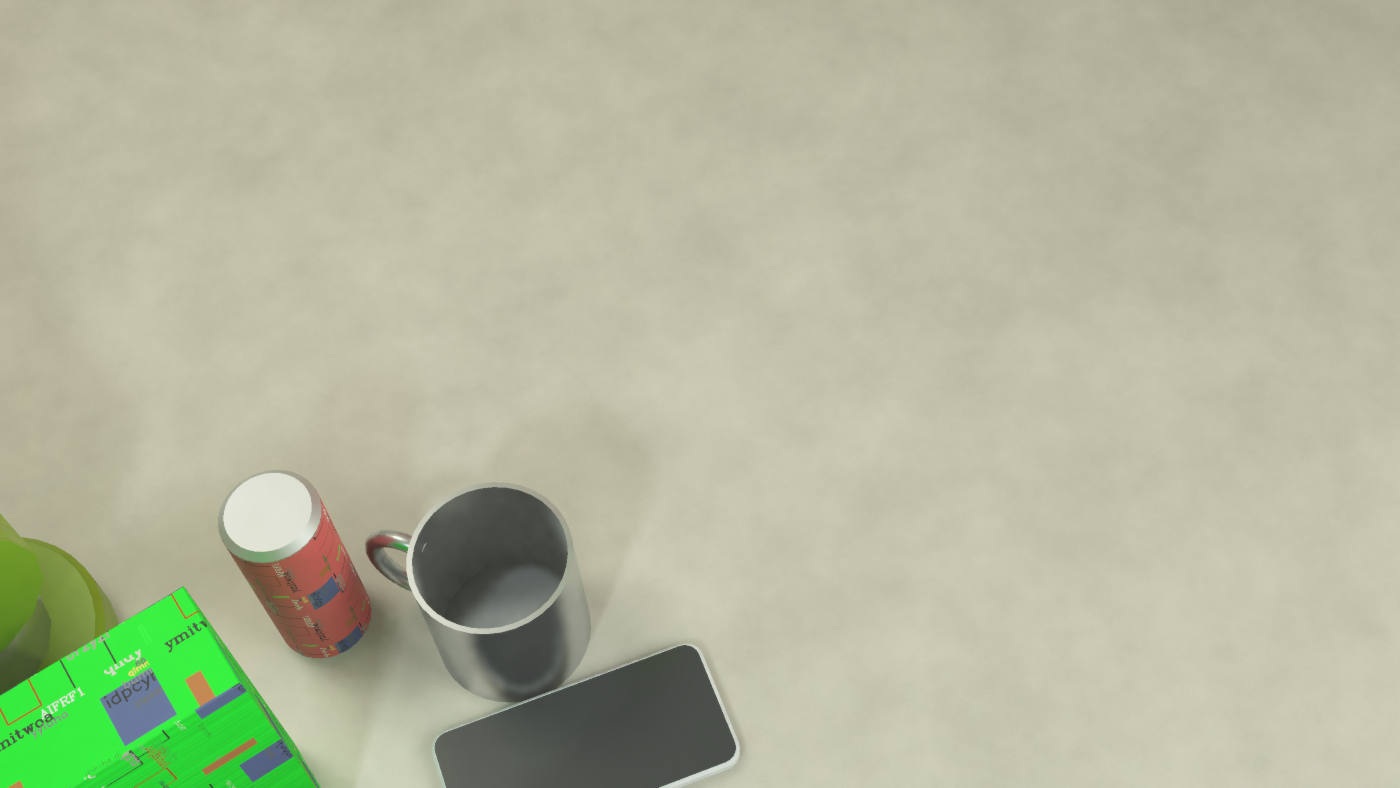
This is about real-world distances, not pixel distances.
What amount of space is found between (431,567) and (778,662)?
20.0cm

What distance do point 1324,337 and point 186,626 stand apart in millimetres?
694

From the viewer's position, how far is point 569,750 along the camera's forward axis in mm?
942

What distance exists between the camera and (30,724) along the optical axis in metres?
0.75

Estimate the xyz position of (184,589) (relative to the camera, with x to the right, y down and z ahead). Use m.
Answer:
(-0.232, 0.088, 0.780)

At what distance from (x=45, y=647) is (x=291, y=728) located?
0.462 feet

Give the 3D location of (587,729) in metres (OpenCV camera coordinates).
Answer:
(-0.061, 0.183, 0.947)

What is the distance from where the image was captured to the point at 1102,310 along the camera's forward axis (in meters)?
1.08

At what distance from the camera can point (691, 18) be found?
122.4cm

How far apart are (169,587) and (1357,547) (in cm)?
68.6

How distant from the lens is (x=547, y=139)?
1.17 meters

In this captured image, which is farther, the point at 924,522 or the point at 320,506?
the point at 924,522

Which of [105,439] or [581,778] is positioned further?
[105,439]

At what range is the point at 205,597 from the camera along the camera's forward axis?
100.7 centimetres

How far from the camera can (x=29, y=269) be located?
1.13 m

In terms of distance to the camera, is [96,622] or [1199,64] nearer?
[96,622]

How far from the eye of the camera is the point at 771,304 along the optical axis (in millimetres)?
1096
